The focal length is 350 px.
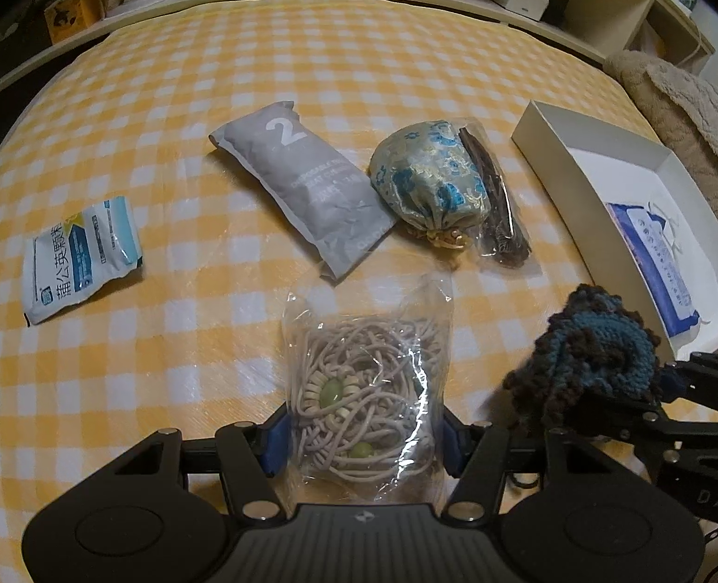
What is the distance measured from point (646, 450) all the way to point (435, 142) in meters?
0.216

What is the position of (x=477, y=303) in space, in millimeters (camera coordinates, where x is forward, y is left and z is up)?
(217, -77, -7)

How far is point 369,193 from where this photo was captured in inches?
9.02

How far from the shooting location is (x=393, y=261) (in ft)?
0.725

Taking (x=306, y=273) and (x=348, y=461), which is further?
(x=306, y=273)

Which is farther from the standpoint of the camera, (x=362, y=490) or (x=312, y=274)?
(x=312, y=274)

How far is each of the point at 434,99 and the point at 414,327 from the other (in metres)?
0.277

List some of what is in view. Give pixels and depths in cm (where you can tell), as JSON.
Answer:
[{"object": "bagged dark cord", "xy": [494, 207]}, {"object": "white box", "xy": [550, 147], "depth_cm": 26.3}, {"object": "blue-and-white sachet", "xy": [80, 263], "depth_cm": 17.3}, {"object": "beige fluffy cloth", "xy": [682, 99]}, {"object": "brocade pouch", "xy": [430, 183], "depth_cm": 20.4}]

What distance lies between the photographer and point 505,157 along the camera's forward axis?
0.978ft

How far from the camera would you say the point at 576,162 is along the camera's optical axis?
0.773ft

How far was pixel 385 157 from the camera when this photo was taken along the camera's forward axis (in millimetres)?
229

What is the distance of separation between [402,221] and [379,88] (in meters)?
0.171

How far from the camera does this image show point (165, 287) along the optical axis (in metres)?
0.186

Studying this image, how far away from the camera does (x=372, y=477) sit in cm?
11.4

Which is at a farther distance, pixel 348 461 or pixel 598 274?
pixel 598 274

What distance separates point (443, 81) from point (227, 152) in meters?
0.255

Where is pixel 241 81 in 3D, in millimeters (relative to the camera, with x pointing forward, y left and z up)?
(280, 113, 207)

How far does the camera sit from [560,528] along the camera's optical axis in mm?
43
